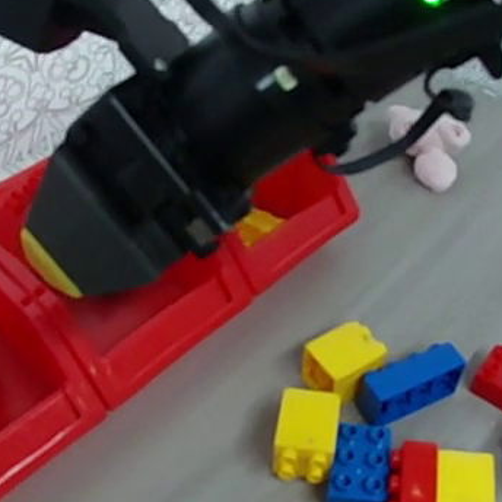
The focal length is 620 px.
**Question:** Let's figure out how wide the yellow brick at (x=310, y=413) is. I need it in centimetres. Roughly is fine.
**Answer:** Around 3 cm across.

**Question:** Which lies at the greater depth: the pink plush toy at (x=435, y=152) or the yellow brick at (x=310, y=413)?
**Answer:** The pink plush toy.

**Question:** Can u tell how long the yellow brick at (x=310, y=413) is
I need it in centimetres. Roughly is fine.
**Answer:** Maybe 5 cm.

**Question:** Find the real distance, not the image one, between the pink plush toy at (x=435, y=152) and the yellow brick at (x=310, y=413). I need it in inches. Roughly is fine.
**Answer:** Close to 12 in.

